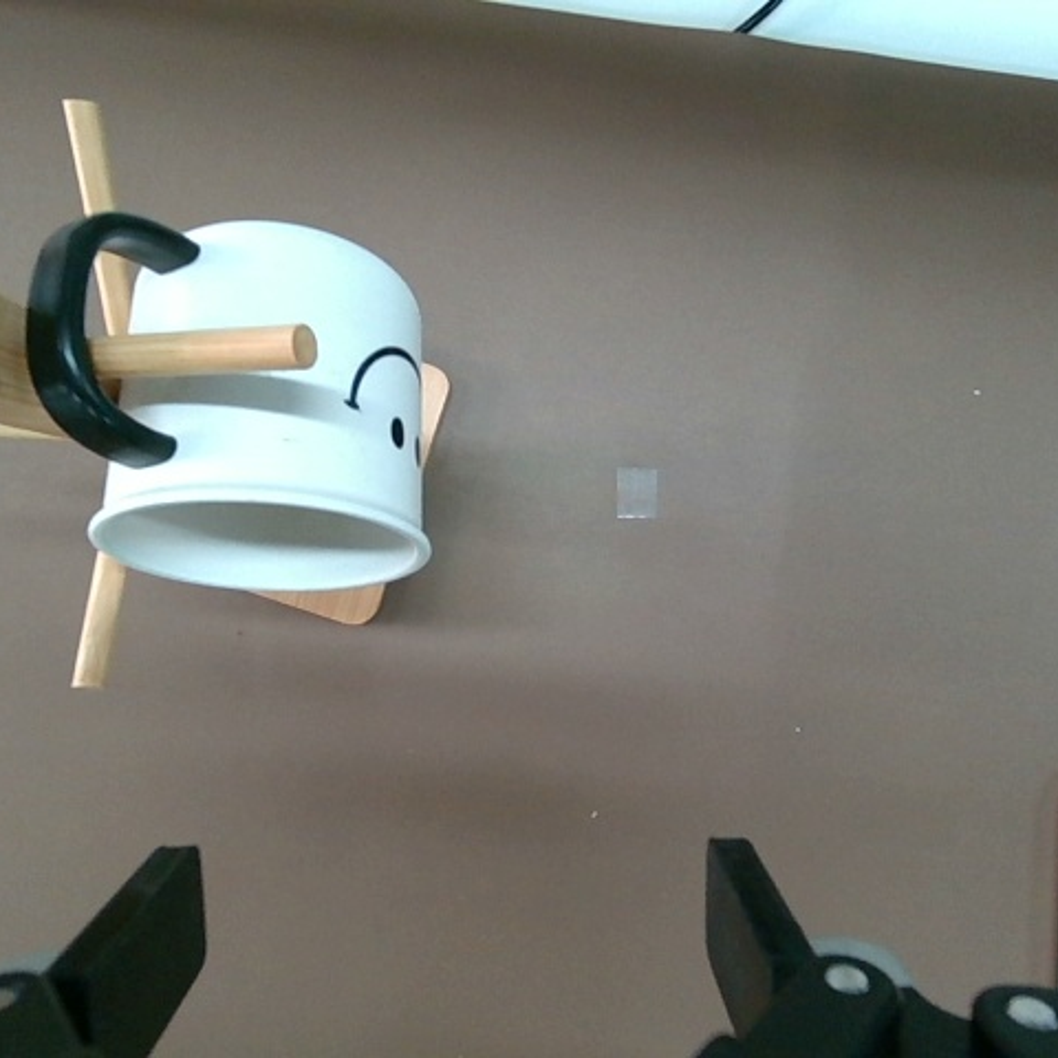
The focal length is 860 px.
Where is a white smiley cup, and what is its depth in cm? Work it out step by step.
Location: (270, 479)
Opposite edges: (42, 402), (419, 402)
Size in pixels = 419 − 42 = 377 px
True size ≈ 9.9 cm
Depth = focal length × true size ÷ size in pixels = 860 × 9.9 ÷ 377 = 22.6 cm
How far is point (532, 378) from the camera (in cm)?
51.5
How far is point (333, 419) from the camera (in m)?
0.23
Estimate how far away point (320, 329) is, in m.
0.23
